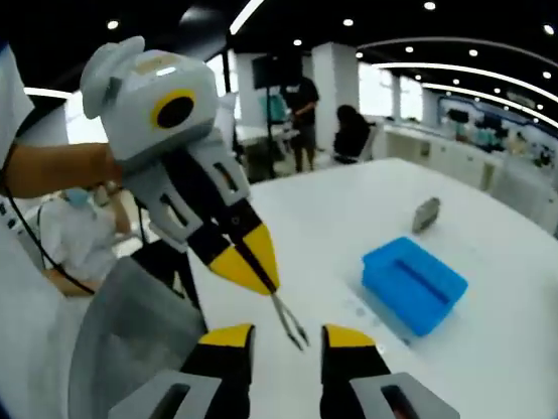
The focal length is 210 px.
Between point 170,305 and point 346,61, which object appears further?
point 346,61

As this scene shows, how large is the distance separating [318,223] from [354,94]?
160.75 inches

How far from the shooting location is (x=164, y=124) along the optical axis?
97 millimetres

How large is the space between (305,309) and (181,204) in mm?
262

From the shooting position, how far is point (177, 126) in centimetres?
10.4

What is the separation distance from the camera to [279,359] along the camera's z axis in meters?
0.233

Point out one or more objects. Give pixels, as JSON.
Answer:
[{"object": "tweezers", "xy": [290, 322]}]

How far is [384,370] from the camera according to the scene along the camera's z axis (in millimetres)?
54

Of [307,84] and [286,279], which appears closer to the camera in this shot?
[286,279]

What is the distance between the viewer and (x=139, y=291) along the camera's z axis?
0.724 feet

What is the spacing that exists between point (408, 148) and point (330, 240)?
341.5 cm

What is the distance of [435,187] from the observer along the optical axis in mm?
713

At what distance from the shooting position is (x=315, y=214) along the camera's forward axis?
57.4cm

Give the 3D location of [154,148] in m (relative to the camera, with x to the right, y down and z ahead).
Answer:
(-0.073, -0.036, 0.107)

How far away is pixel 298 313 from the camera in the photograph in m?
0.300

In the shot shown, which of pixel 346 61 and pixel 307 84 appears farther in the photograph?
pixel 346 61

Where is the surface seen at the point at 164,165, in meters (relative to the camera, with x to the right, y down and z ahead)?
(-0.079, -0.031, 0.131)

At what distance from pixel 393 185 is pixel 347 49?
3.906m
